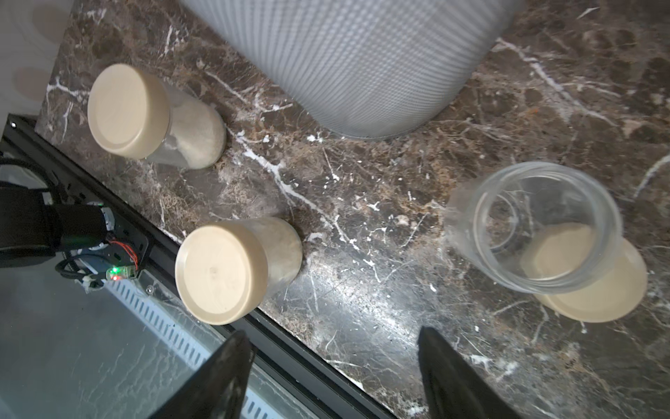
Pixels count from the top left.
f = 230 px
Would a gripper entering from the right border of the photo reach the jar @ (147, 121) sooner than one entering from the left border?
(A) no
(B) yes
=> (A) no
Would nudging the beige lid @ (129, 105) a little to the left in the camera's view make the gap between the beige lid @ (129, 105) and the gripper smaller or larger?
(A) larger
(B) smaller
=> (A) larger
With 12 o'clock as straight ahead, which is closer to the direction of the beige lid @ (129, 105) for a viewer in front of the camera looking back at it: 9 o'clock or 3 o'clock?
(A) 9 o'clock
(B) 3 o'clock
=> (B) 3 o'clock
